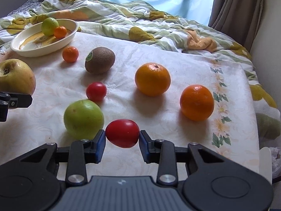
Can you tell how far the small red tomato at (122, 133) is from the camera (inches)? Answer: Estimated at 5.2 in.
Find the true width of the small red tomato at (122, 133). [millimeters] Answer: It measures about 30 mm.
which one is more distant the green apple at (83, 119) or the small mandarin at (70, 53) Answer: The small mandarin, by depth.
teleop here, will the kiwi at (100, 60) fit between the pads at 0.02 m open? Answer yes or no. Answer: no
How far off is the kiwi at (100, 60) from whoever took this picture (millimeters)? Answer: 265 mm.
